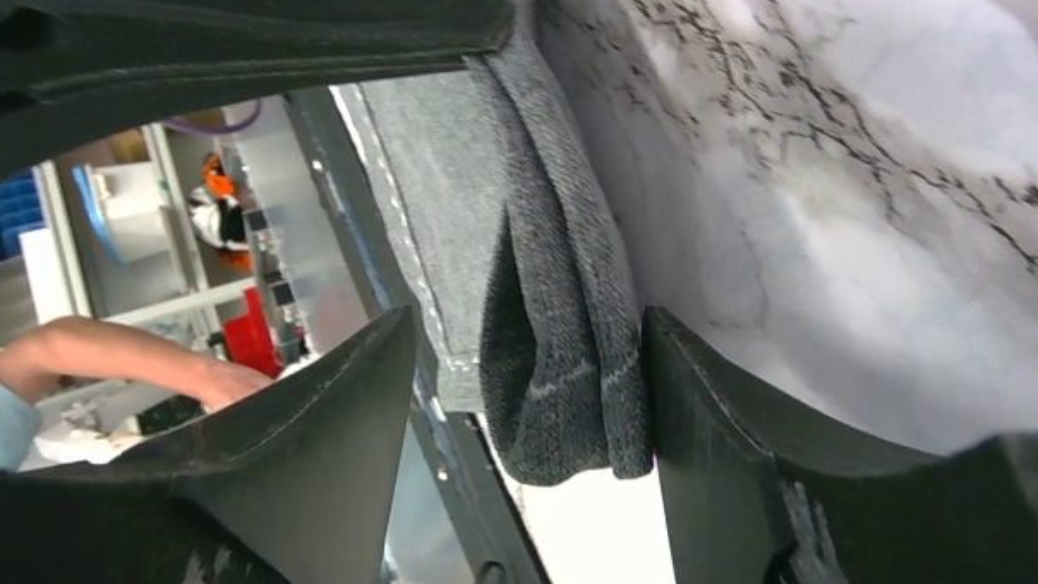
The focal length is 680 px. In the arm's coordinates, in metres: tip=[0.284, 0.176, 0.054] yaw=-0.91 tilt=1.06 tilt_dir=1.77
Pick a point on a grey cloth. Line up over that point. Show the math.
Grey cloth: pixel (558, 315)
Where the gripper would land: (534, 319)
Offset right in the image ~ 0.005 m
Offset up in the image ~ 0.003 m
Image right, in the arm's axes = (cos(yaw), sin(yaw)) = (cos(-0.91), sin(-0.91)) = (0.614, -0.790)
Image up, in the arm's axes = (-sin(yaw), cos(yaw)) = (0.790, 0.614)
Move = offset right * image right + offset up * image up = 0.005 * (0.614, -0.790) + 0.003 * (0.790, 0.614) = (0.005, -0.002) m
New position = tip + move = (0.284, 0.176) + (0.005, -0.002) = (0.289, 0.174) m
Distance to move = sqrt(0.005**2 + (-0.002)**2) = 0.005 m
Lined up before the move (within 0.02 m)? 0.005 < 0.02, so yes
